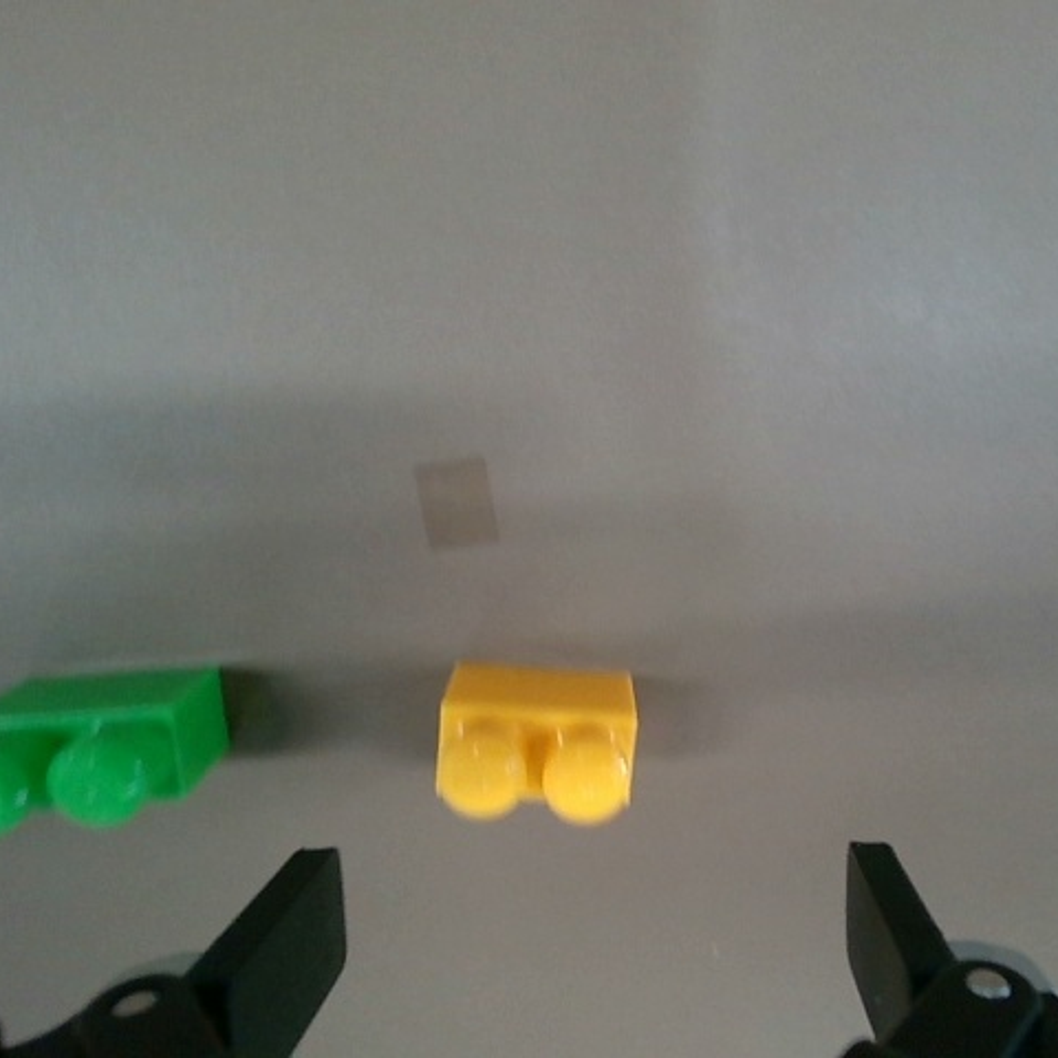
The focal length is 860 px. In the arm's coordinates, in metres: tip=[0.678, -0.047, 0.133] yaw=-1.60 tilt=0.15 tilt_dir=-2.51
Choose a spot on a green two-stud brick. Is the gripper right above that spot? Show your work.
Green two-stud brick: at (84, 750)
Where the gripper would land: (585, 630)
Error right in the image ≈ -0.147 m
Error up in the image ≈ -0.013 m
Image right, in the arm's axes = (cos(yaw), sin(yaw)) = (cos(-1.60), sin(-1.60)) = (-0.029, -1.000)
Image up, in the arm's axes = (-sin(yaw), cos(yaw)) = (1.000, -0.029)
Move = error right × image right + error up × image up = -0.147 × (-0.029, -1.000) + (-0.013) × (1.000, -0.029) = (-0.009, 0.147) m
New position = tip + move = (0.678, -0.047) + (-0.009, 0.147) = (0.669, 0.100) m
Length of the move = √((-0.009)² + 0.147²) = 0.147 m
Lined up (within 0.02 m)? 0.147 ≥ 0.02, so no
